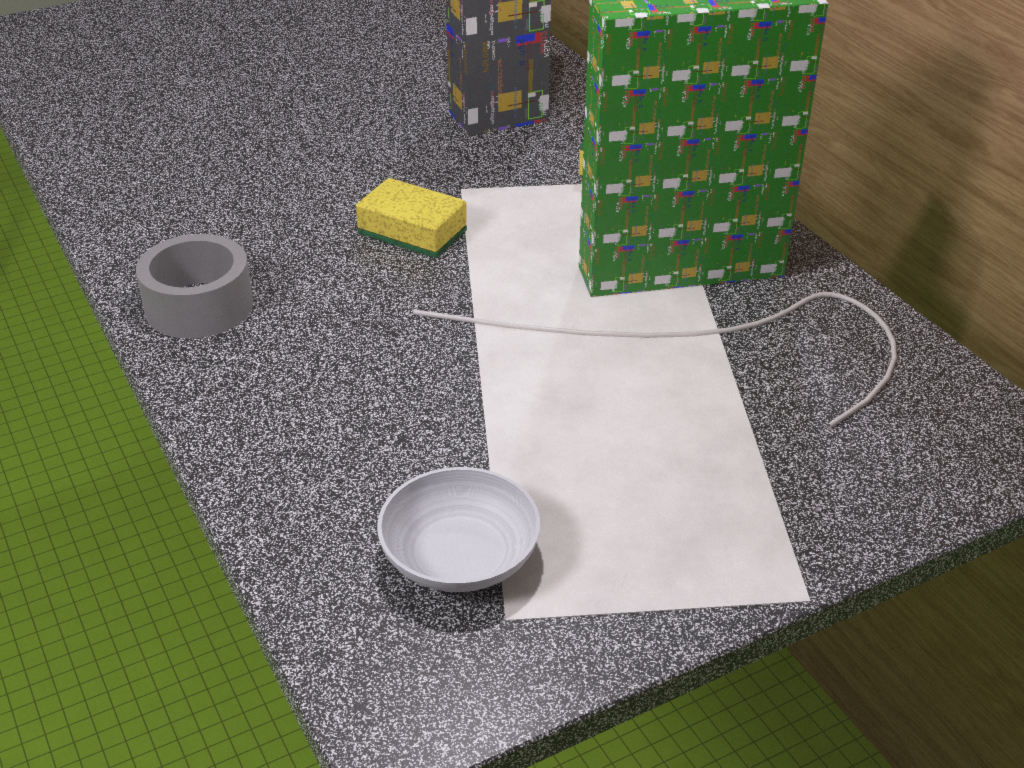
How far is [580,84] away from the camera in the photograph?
62.38 inches

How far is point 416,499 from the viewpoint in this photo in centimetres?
100.3

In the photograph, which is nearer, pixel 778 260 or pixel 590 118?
pixel 590 118

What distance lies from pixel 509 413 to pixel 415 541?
0.556ft

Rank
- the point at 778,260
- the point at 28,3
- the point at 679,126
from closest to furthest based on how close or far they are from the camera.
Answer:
the point at 679,126 < the point at 778,260 < the point at 28,3

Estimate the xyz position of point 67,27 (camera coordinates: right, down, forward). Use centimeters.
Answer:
(-57.7, -46.2, 170.6)

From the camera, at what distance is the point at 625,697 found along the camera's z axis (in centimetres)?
88.5

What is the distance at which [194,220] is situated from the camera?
4.414 feet

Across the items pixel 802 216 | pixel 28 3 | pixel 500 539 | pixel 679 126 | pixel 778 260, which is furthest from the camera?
pixel 28 3

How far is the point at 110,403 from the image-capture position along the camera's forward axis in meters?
2.431

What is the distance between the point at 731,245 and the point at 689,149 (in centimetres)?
11.8

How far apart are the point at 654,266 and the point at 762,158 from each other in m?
0.140

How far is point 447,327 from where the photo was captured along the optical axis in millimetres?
1205

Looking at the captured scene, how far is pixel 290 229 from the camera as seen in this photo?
1.333 metres

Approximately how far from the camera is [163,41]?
1.674 metres

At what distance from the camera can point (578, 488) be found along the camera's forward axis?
1039 millimetres

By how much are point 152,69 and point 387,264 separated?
1.742 ft

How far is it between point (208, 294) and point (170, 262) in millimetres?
88

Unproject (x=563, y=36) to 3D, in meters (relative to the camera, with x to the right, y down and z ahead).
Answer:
(0.079, -0.536, 2.029)

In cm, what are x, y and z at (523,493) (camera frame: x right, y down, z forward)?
(0.9, 8.2, 98.7)

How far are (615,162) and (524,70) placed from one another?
1.157ft

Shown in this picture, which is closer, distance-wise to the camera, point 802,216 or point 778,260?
point 778,260

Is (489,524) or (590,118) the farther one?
(590,118)
